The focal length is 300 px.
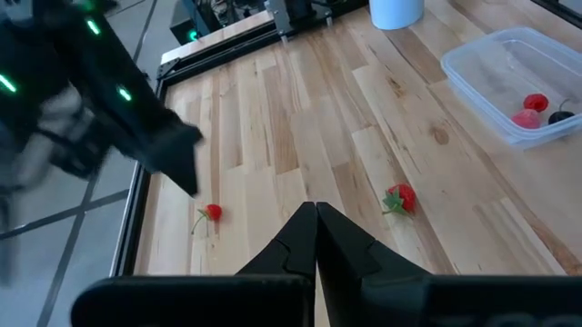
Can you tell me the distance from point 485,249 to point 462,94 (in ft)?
0.76

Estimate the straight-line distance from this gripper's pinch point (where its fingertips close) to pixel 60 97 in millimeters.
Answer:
250

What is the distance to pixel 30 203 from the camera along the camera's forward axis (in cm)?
214.8

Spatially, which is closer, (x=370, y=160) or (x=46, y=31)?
(x=46, y=31)

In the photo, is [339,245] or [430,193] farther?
[430,193]

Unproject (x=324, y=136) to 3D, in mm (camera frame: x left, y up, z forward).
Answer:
(-49, 47, 463)

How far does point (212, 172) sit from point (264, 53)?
32.7cm

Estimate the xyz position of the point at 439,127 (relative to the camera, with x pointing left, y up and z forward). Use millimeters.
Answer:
(-202, 54, 404)

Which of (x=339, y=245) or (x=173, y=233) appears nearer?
(x=339, y=245)

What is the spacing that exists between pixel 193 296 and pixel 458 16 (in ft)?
2.15

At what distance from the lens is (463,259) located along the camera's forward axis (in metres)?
0.30

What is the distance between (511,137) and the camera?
1.190 ft

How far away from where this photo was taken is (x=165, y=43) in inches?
119.43

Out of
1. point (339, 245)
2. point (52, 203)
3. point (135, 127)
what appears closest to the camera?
point (339, 245)

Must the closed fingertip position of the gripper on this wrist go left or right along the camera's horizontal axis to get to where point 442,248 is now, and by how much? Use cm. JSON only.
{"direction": "right", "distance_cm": 15.0}

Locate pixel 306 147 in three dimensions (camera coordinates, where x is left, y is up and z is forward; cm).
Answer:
(-2.0, 2.9, 46.1)

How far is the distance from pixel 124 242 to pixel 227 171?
191 millimetres

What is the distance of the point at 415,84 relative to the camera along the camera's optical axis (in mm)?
466

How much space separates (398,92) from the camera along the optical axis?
1.534 ft

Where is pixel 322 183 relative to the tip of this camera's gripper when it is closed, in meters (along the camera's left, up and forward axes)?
(-0.031, -0.004, 0.304)

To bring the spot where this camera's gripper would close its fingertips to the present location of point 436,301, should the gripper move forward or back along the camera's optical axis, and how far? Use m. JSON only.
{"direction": "back", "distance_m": 0.074}

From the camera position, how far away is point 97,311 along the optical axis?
0.04m

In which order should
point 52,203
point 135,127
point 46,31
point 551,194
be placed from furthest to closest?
point 52,203, point 551,194, point 135,127, point 46,31

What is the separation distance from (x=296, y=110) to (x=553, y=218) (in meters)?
0.37

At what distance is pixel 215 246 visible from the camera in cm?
40.6

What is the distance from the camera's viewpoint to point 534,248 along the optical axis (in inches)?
11.31

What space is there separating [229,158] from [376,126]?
244 mm
